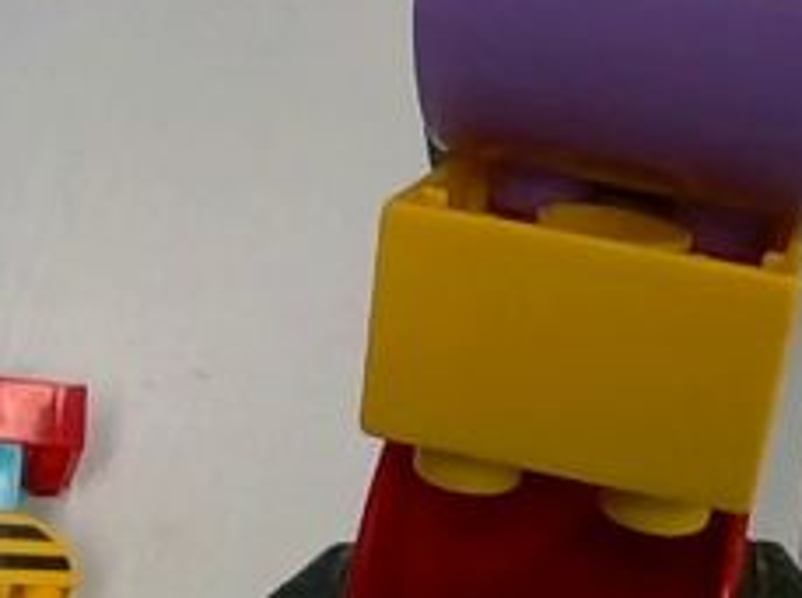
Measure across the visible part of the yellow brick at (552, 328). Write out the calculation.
Actual size ≈ 3.1 cm
Endpoints: (377, 290), (778, 378)
Size in the image = √((778 − 377)² + (378 − 290)²) = 411 px
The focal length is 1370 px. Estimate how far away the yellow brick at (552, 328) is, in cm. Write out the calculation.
Depth = focal length × actual size / size in the image = 1370 × 3.1 / 411 = 10.3 cm
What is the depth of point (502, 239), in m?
0.100
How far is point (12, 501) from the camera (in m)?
0.353
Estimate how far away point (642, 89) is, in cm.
9.9
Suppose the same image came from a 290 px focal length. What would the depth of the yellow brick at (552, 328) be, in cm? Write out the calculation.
Depth = focal length × actual size / size in the image = 290 × 3.1 / 411 = 2.2 cm
